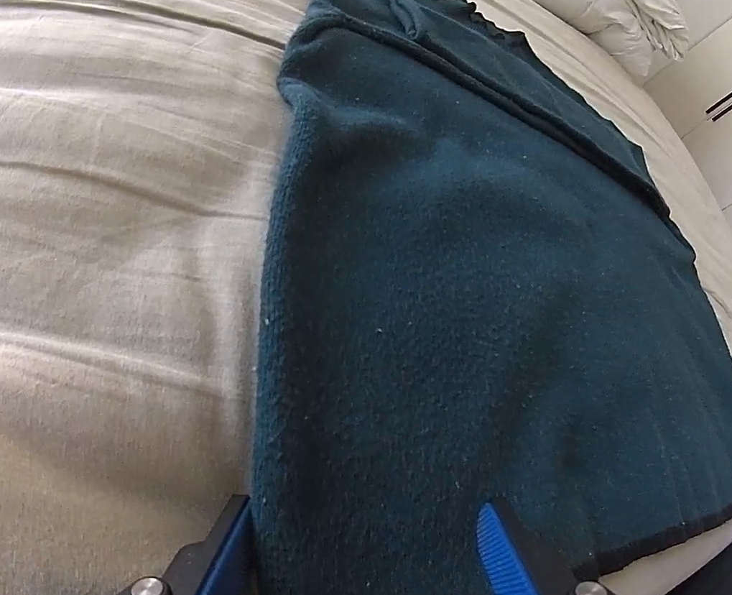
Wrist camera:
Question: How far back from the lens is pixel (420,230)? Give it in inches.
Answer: 6.6in.

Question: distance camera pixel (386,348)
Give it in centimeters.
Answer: 13.2cm.

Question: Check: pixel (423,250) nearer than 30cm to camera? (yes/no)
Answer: Yes.

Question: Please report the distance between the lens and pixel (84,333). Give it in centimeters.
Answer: 9.8cm.

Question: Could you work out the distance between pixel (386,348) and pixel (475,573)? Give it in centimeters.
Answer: 7.4cm.

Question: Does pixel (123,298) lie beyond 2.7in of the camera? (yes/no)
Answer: Yes.

